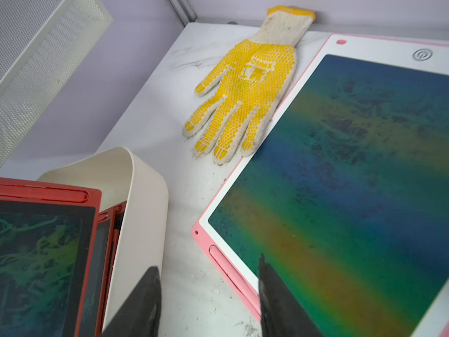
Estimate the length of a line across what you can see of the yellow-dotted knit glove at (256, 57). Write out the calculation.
Real span: about 22.4 cm
Edge pixels: (209, 151), (282, 6)
Span in the image = sqrt((282 - 209)^2 + (151 - 6)^2) = 162 px
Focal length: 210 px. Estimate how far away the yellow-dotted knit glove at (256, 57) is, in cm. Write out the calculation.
Distance from the camera = focal length * real span / span in the image = 210 * 22.4 / 162 = 29.0 cm
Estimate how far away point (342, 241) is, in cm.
17.8
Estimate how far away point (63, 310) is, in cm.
18.3
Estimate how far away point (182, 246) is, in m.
0.254
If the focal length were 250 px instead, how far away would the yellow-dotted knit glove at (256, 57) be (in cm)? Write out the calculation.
Distance from the camera = focal length * real span / span in the image = 250 * 22.4 / 162 = 34.6 cm
